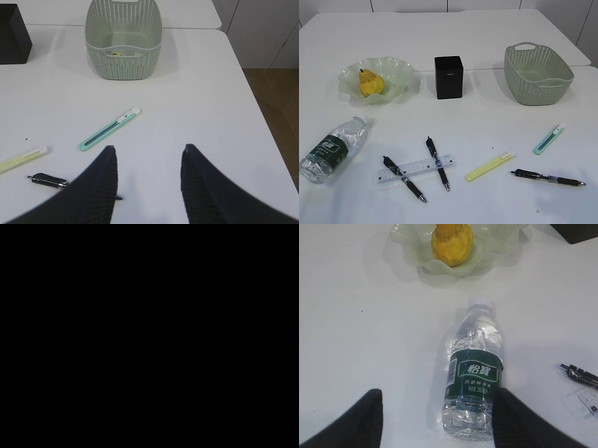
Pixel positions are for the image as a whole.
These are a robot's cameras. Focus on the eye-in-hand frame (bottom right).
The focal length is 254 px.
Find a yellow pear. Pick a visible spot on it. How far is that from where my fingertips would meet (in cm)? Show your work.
Where the fingertips would meet: pixel (437, 406), depth ≈ 12.0 cm
Yellow pear: pixel (453, 242), depth ≈ 38.8 cm
Forward = object depth − fingertip depth = 38.8 − 12.0 = 26.8 cm
Right of the fingertips ≈ 2.9 cm
Down from the fingertips ≈ -17.9 cm
Total distance = √(forward² + right² + down²) = √(26.8² + 2.9² + (-17.9)²) = 32.4 cm
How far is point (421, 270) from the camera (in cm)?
44.2
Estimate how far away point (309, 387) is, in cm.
34.3
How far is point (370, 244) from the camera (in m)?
0.498
